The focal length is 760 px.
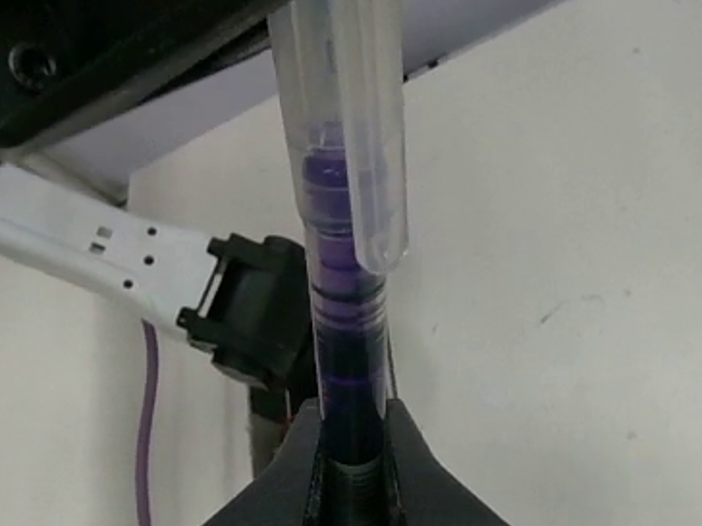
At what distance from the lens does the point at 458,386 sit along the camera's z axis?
1.675 ft

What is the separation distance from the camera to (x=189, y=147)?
0.779 m

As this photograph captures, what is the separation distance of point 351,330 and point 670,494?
38.1 cm

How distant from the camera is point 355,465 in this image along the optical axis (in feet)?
0.374

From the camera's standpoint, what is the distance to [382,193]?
87mm

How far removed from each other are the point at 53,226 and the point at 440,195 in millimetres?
289

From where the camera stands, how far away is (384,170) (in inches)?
3.40

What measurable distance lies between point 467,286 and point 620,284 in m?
0.108

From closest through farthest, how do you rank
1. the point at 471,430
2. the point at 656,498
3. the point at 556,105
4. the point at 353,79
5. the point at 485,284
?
the point at 353,79
the point at 656,498
the point at 471,430
the point at 485,284
the point at 556,105

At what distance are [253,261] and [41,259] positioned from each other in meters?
0.118

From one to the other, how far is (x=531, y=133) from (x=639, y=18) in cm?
11.6

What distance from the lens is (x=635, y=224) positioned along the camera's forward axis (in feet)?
1.621

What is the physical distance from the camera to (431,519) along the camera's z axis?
0.278 feet

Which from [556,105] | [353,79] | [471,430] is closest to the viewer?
[353,79]

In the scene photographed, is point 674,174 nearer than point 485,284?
Yes

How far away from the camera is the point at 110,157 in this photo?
789 mm

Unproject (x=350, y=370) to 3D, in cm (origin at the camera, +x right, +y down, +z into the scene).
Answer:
(0.0, 1.4, 10.1)

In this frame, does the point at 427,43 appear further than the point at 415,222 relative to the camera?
Yes

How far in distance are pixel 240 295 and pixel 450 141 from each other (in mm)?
244

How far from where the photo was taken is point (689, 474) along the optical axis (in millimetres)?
410

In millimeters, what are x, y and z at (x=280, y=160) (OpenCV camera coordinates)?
(-64, -92, 696)

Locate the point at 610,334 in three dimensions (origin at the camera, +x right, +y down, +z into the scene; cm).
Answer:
(16.3, 4.5, 47.1)

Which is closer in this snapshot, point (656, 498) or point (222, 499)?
point (656, 498)
